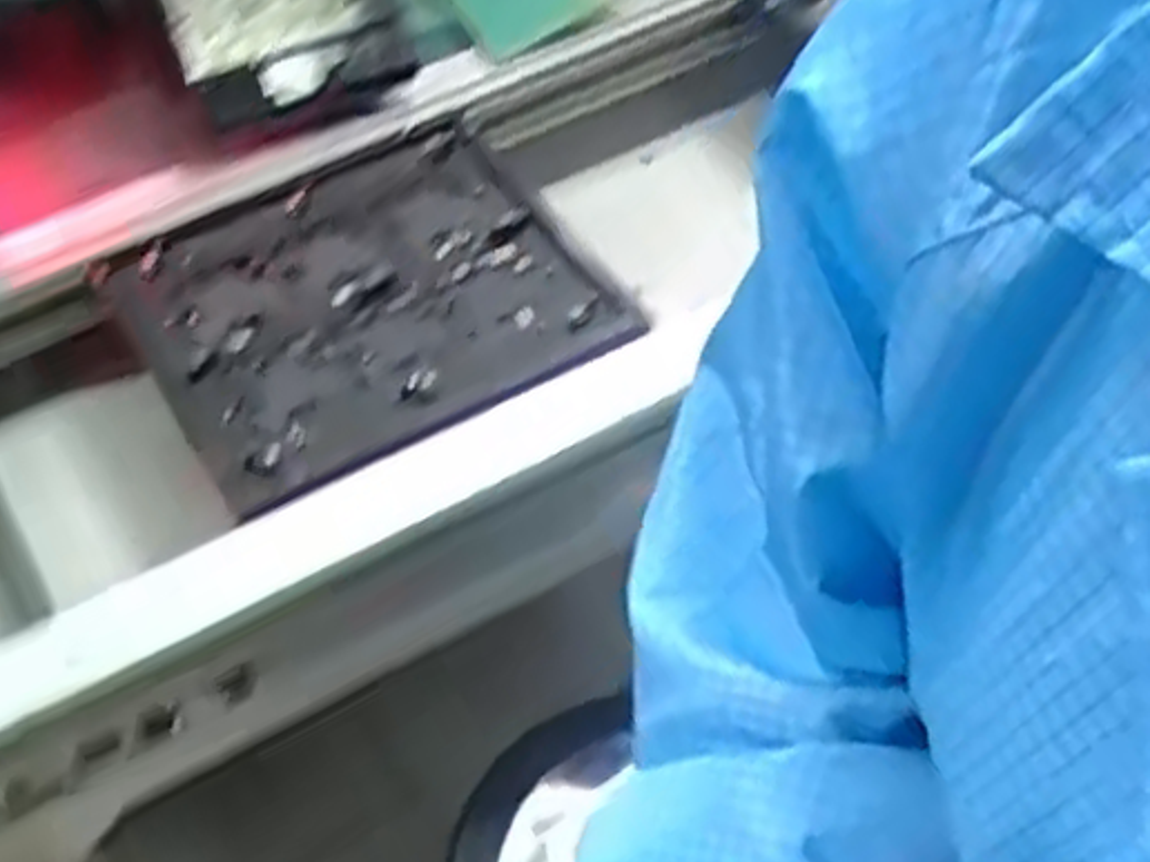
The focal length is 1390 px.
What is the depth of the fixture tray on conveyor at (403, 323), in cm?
85.2
